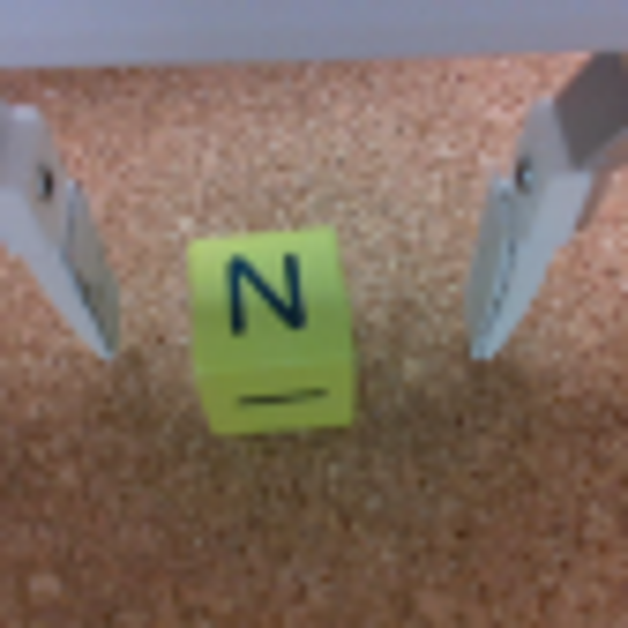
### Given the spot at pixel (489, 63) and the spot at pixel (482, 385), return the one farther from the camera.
The spot at pixel (489, 63).

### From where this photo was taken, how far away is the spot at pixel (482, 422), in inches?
Approximately 7.5 inches.

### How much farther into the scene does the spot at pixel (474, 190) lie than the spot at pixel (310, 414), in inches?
Approximately 1.8 inches.

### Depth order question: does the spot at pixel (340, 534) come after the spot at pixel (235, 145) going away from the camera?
Nope.

